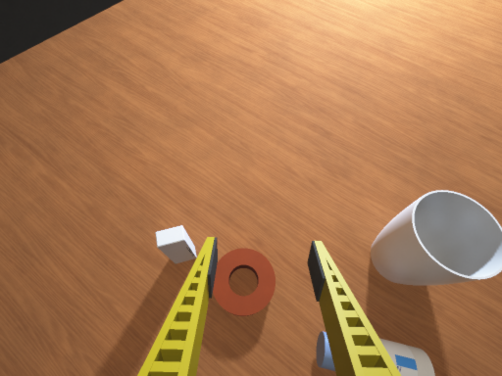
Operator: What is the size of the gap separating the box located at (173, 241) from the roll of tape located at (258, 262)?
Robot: 2.7 cm
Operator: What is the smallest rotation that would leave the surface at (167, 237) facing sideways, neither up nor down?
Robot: 89 deg
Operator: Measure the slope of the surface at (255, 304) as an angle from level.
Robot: 0 deg
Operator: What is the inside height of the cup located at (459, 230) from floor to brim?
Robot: 9.5 cm
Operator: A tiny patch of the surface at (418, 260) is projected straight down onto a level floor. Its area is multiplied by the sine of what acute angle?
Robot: 1 deg
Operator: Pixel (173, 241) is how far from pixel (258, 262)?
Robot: 10.0 cm
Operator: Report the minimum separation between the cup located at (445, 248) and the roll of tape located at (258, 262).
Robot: 11.7 cm
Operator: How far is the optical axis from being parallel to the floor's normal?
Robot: 28 deg
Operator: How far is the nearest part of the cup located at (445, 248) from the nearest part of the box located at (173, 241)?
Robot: 20.0 cm
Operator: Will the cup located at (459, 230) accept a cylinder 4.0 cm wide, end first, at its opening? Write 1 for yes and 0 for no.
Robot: 1
